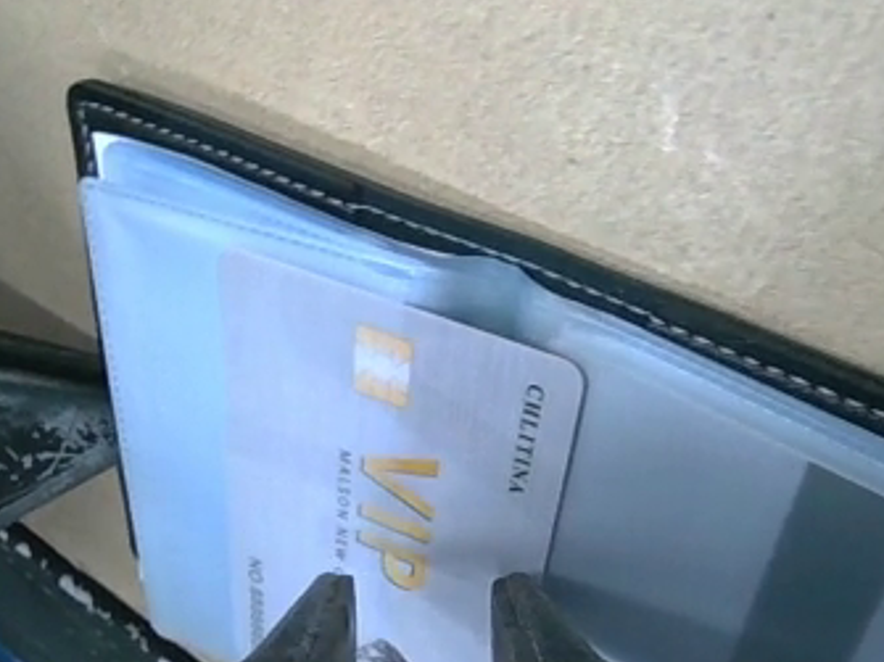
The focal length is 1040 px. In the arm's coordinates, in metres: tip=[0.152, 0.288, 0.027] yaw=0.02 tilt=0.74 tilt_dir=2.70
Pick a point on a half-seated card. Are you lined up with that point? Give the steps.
Half-seated card: pixel (389, 447)
Where the gripper would land if it went straight down: (451, 571)
Gap right in the picture ≈ -0.010 m
Gap up in the picture ≈ 0.019 m
Picture right, in the arm's axes = (cos(yaw), sin(yaw)) = (cos(0.02), sin(0.02)) = (1.000, 0.020)
Picture up, in the arm's axes = (-sin(yaw), cos(yaw)) = (-0.020, 1.000)
Move = gap right * picture right + gap up * picture up = -0.010 * (1.000, 0.020) + 0.019 * (-0.020, 1.000) = (-0.010, 0.019) m
New position = tip + move = (0.152, 0.288) + (-0.010, 0.019) = (0.142, 0.307) m
Length of the move = sqrt((-0.010)^2 + 0.019^2) = 0.021 m
Lined up (within 0.02 m)? 0.021 >= 0.02, so no
